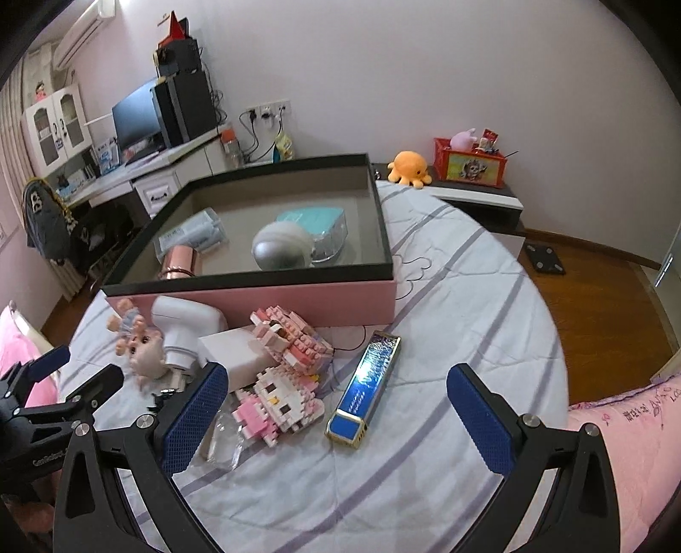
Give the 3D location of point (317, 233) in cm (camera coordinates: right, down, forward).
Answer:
(-1.5, -5.0, 22.2)

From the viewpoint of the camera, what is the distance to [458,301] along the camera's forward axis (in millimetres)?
205

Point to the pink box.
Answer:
(264, 302)

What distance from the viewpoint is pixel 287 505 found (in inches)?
4.49

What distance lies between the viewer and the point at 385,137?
1.154 metres

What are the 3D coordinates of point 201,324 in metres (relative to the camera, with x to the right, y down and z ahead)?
(-0.095, 0.024, 0.168)

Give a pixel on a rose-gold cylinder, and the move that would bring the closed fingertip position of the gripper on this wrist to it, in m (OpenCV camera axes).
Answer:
[179, 262], offset (-0.148, -0.064, 0.086)

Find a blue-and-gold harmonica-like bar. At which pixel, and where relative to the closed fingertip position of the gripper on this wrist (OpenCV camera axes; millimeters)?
(366, 387), offset (18, 22, 24)

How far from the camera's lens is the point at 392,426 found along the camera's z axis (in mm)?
144

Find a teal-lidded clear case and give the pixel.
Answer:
[317, 228]

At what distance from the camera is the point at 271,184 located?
1.149 ft

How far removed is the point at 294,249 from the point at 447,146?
1240mm

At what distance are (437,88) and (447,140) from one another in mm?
284

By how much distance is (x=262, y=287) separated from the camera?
0.176 m

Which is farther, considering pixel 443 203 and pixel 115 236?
pixel 115 236

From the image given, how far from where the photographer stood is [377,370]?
16.0cm

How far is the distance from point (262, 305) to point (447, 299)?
5.88 inches

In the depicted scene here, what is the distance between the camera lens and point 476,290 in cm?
21.0

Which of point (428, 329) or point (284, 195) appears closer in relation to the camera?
point (428, 329)

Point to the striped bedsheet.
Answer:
[447, 272]

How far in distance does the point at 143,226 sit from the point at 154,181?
1.322 meters

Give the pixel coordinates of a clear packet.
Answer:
(192, 232)

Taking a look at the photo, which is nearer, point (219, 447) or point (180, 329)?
point (219, 447)
